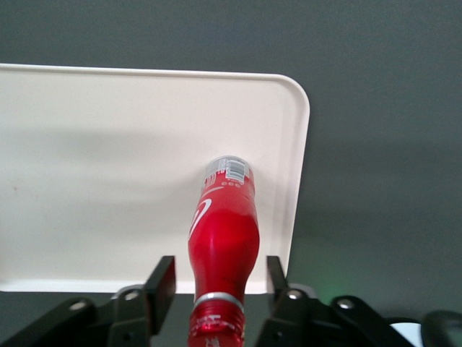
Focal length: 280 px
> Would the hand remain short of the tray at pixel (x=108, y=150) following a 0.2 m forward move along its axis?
Nope
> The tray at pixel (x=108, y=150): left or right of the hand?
Pretty sure it's left.
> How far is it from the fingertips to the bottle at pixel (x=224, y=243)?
I estimate 15 mm.
